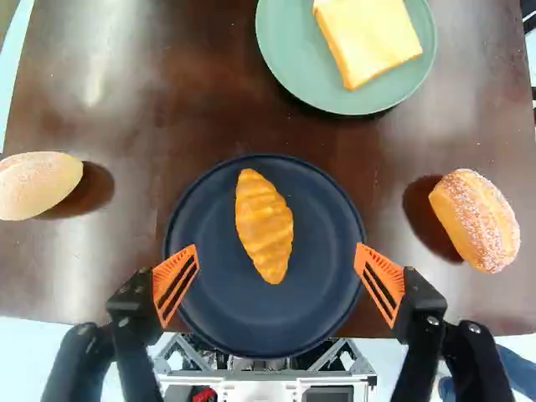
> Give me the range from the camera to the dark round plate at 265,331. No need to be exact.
About 26 centimeters from the camera.
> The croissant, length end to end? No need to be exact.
It's about 13 centimeters long.
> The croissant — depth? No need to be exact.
It's 23 centimeters away.
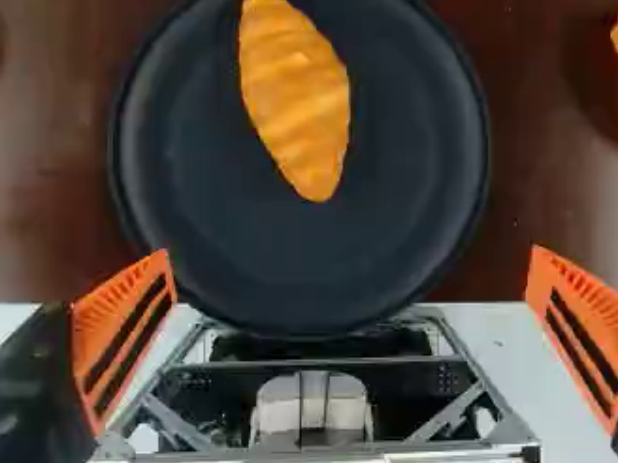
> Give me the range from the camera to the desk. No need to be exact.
About 31 centimeters from the camera.
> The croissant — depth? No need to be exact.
It's 28 centimeters away.
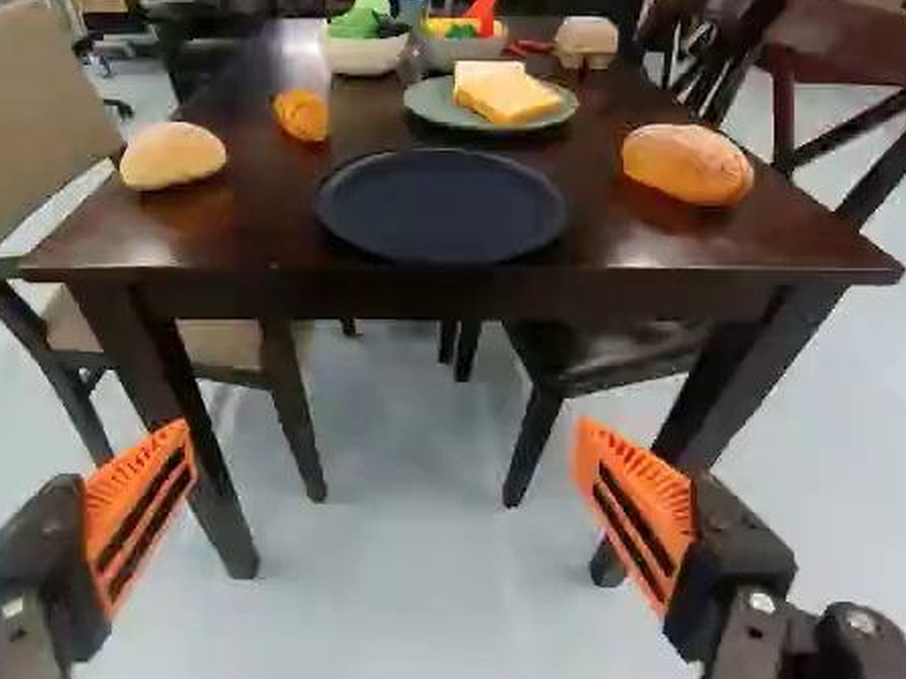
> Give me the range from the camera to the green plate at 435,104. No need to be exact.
About 74 centimeters from the camera.
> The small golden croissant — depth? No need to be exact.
It's 63 centimeters away.
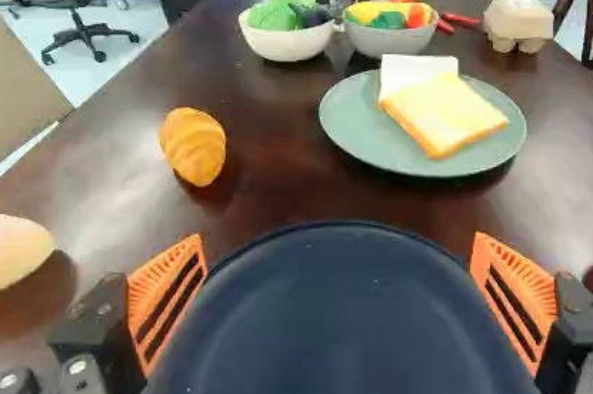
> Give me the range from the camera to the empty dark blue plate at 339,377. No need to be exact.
About 22 centimeters from the camera.
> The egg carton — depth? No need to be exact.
It's 59 centimeters away.
